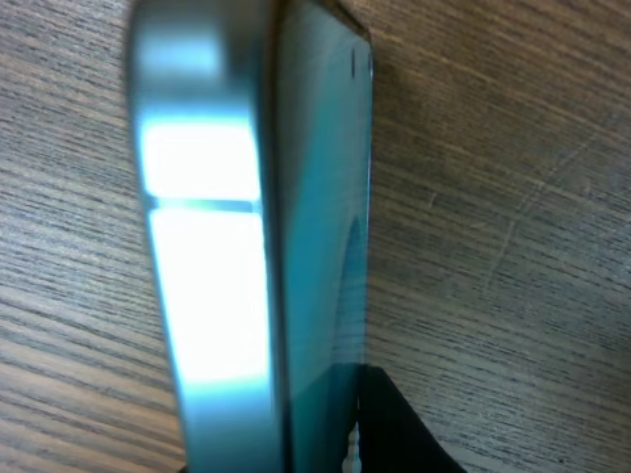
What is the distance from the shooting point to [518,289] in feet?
0.332

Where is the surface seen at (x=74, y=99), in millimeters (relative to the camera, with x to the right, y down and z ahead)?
(-50, -28, 90)

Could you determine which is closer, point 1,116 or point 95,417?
point 1,116

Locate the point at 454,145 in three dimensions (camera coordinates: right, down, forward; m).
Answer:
(0.030, -0.019, 0.090)

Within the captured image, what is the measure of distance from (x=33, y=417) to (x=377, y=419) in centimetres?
10.6

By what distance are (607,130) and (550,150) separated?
0.041 feet

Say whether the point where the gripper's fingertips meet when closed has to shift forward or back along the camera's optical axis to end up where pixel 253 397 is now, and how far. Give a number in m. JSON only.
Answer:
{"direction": "back", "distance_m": 0.051}

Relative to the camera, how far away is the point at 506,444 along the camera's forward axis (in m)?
0.119

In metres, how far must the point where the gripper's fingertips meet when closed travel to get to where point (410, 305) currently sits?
0.028

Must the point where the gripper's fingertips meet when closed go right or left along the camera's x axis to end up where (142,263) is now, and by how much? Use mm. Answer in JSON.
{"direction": "left", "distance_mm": 44}

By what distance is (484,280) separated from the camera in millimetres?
101

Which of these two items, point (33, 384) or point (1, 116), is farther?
point (33, 384)

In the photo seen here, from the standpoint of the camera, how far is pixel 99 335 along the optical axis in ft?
0.364

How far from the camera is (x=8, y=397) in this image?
0.392ft

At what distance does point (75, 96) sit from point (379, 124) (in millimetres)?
63

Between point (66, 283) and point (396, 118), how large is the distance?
3.42 inches

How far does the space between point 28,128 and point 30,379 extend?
0.223 feet

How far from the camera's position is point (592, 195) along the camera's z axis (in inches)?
3.63

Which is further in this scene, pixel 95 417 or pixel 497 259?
pixel 95 417

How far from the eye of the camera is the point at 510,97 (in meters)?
0.086

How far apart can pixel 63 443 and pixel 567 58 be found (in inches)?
6.35

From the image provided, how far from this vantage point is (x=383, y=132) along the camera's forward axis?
8.9 cm

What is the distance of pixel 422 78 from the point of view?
0.085 metres

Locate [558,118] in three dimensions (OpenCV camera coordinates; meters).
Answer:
(0.051, -0.025, 0.087)

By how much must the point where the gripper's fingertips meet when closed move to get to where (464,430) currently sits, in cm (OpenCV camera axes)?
(3.9, 2.0, 2.2)
